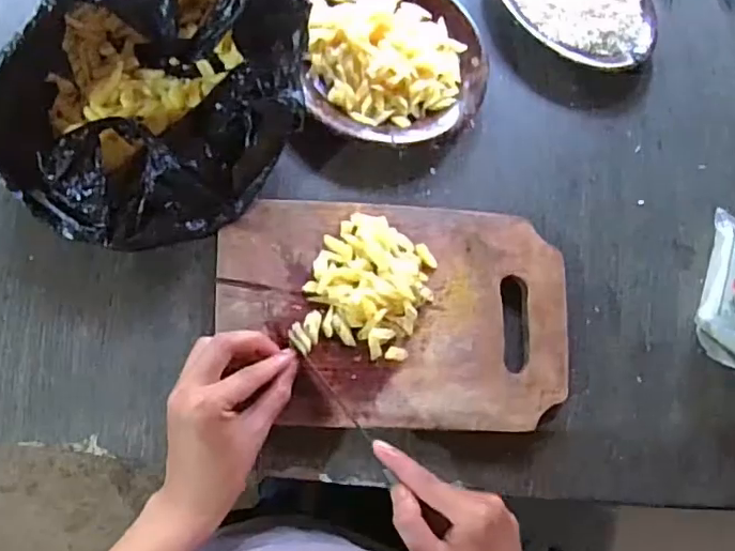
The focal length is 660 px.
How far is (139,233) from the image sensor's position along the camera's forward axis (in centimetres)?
49.5

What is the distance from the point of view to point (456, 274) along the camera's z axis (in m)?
0.543

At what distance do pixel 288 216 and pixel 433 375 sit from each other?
0.561 ft

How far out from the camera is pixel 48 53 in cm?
49.6

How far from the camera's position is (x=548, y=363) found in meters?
0.538

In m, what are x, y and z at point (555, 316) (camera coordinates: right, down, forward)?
(0.162, 0.030, 0.548)

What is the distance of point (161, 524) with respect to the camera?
16.88 inches

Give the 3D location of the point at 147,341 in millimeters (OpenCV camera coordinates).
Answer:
(-176, 53, 507)

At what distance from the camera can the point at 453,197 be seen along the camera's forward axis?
0.571m

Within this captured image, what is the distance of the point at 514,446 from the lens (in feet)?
1.768

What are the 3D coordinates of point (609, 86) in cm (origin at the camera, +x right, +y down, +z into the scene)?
(25.9, -19.7, 63.3)

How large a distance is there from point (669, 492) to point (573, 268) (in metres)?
0.234

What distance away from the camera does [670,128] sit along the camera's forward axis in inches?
24.98

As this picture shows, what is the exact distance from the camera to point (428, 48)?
22.41 inches
